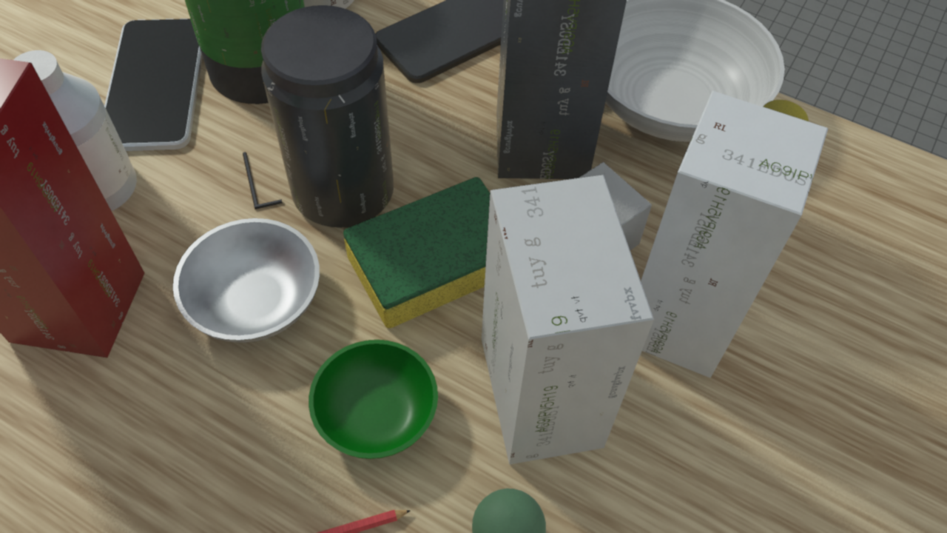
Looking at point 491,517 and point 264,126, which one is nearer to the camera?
point 491,517

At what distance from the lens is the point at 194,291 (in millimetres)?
593

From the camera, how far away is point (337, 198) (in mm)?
606

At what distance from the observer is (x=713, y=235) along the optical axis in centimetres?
46.8

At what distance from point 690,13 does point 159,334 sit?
0.493 m

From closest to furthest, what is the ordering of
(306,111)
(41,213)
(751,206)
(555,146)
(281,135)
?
(751,206)
(41,213)
(306,111)
(281,135)
(555,146)

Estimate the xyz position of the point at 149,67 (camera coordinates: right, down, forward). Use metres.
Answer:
(-0.268, -0.164, 0.717)

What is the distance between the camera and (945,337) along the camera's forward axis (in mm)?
602

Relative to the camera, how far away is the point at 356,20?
548 mm

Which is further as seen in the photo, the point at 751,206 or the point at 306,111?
the point at 306,111

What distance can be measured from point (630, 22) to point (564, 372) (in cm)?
39.3

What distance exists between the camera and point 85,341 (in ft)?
1.842

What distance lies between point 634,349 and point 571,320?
1.82 inches

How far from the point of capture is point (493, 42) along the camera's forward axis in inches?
29.29

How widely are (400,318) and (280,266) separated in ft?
0.321

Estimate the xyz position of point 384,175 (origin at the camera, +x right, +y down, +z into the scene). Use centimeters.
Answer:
(-6.3, -6.4, 61.9)

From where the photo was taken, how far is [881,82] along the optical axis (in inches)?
64.38
